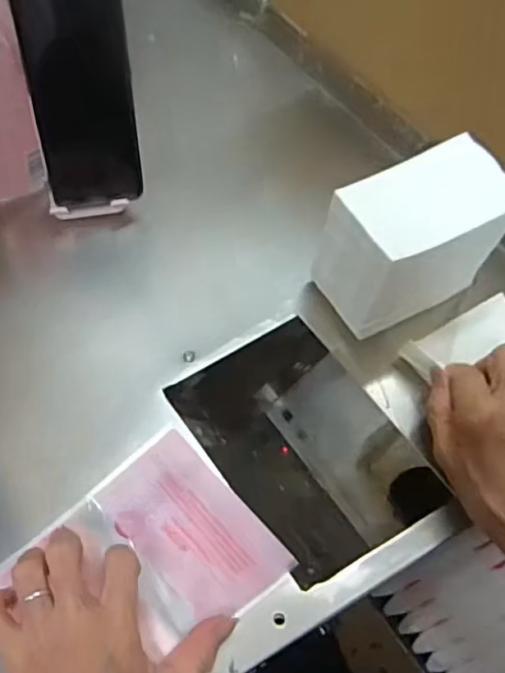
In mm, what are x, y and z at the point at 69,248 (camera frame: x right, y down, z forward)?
(-165, -75, 522)

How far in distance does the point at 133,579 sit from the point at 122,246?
1.016 feet

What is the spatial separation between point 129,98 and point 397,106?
0.761 feet

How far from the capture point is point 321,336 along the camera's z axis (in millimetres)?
481

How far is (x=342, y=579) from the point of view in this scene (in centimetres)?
37.6

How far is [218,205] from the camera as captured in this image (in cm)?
54.4

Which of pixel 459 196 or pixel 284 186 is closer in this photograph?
pixel 459 196

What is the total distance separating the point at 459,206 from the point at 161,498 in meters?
0.27

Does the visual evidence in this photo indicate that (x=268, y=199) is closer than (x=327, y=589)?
No

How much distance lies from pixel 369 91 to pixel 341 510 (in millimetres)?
375

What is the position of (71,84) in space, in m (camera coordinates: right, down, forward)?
(-0.140, -0.185, 0.462)

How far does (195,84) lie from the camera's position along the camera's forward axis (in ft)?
2.04

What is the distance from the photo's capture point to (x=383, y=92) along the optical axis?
57.3cm

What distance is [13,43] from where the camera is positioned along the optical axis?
43.7 centimetres

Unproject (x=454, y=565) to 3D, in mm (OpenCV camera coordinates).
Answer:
(146, 173, 452)

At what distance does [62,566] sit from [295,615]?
14.9 cm

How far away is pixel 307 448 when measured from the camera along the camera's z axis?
0.59m

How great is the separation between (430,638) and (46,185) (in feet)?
1.54

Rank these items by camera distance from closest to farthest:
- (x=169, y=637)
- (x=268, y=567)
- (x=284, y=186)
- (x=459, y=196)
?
(x=169, y=637) < (x=268, y=567) < (x=459, y=196) < (x=284, y=186)

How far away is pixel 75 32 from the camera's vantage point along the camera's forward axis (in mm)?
443

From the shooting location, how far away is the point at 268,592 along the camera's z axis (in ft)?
1.17

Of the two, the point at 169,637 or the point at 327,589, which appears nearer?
the point at 169,637

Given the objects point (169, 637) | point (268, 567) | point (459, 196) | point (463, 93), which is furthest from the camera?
point (463, 93)
